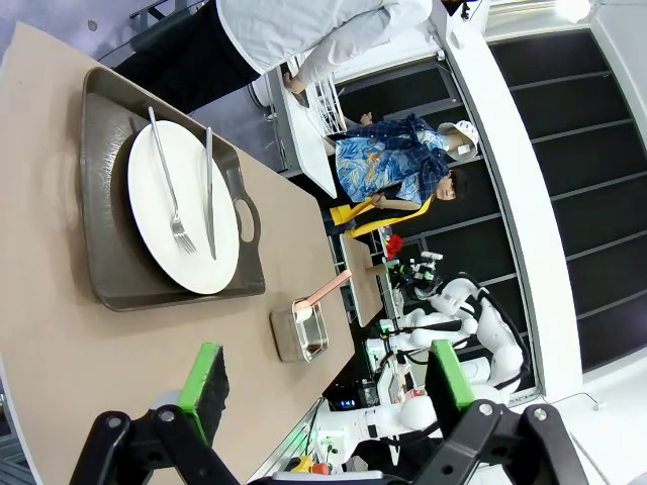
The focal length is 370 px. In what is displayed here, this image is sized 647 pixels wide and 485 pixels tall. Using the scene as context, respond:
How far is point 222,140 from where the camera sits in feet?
2.07

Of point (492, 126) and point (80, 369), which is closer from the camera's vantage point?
point (80, 369)

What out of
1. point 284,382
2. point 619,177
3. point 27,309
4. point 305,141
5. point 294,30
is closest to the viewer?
point 27,309

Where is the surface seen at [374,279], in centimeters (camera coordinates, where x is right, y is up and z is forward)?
(41.4, -24.7, 289.6)

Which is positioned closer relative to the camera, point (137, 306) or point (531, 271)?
point (137, 306)

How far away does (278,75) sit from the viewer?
1342 mm

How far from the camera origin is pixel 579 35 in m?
3.52

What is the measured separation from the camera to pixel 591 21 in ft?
10.90

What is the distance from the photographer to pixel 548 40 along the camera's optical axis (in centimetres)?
369.3

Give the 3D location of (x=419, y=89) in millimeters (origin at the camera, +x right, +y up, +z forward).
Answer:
(1279, 2105, 4457)

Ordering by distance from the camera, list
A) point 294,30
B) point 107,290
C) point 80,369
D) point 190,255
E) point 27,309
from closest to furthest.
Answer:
point 27,309 < point 80,369 < point 107,290 < point 190,255 < point 294,30

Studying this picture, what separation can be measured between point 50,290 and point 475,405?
33.8 centimetres

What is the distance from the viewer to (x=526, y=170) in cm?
387.6

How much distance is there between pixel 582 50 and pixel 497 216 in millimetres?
2706

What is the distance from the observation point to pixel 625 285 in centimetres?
343.9

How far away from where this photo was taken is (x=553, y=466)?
0.222 feet

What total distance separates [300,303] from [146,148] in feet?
1.38

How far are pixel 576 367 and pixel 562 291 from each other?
38.46 inches

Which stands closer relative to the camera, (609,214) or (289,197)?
(289,197)

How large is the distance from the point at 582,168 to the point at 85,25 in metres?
4.92

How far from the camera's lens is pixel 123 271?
1.212 feet

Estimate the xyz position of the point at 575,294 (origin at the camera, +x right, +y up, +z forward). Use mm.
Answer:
(3050, -557, 3681)

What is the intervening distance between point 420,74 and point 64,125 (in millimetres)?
4938
